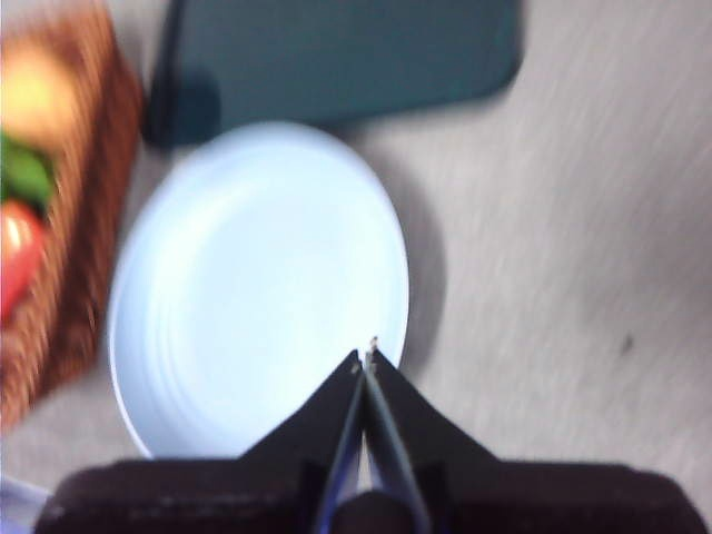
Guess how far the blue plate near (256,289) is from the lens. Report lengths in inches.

11.7 in

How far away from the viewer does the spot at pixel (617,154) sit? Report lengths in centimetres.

22.2 cm

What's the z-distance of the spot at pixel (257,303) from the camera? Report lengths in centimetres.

29.5 cm

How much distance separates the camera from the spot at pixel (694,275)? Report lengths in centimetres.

19.9 cm

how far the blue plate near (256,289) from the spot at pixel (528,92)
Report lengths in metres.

0.183 m

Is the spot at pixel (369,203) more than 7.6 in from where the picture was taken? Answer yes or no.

yes

